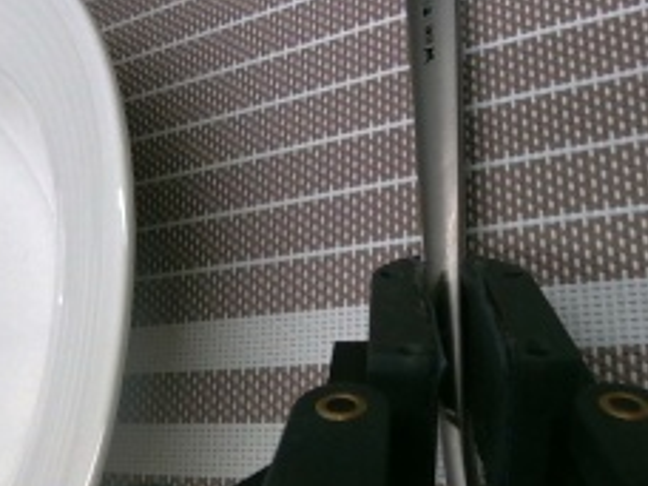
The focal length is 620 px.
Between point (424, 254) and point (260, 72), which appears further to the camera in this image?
point (260, 72)

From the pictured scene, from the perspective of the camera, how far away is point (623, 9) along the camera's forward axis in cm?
11.0

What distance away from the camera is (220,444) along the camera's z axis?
0.13m

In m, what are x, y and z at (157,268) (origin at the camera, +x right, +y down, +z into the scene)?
(-0.040, 0.006, 0.156)

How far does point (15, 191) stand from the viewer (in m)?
0.18

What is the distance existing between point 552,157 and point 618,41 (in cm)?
2.4

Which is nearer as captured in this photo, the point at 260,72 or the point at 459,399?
the point at 459,399

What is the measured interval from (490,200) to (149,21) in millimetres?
119

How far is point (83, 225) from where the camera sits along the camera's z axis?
0.12 metres

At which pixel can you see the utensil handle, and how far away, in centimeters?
(433, 24), 11.1 centimeters

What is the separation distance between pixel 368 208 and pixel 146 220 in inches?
2.49

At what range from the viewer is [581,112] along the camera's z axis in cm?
11.0

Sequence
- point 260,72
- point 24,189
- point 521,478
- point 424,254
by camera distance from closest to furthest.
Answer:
point 521,478
point 424,254
point 260,72
point 24,189

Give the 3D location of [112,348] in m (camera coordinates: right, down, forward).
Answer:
(-0.034, 0.017, 0.105)

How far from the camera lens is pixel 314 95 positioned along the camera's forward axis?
0.469ft

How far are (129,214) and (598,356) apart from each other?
0.08 meters

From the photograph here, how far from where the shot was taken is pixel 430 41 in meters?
0.11

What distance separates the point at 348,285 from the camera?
12.6 centimetres
